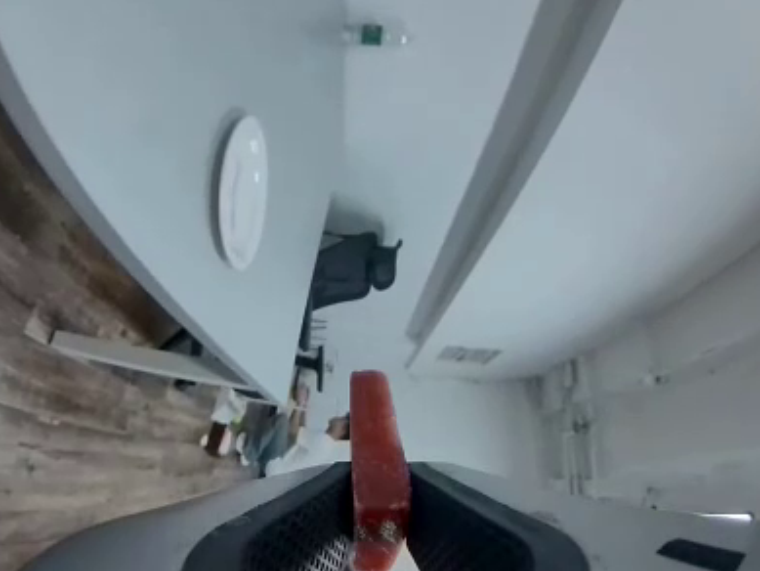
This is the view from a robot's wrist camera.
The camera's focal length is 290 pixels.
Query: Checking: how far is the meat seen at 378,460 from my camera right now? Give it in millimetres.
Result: 99
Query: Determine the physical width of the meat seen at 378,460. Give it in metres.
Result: 0.019
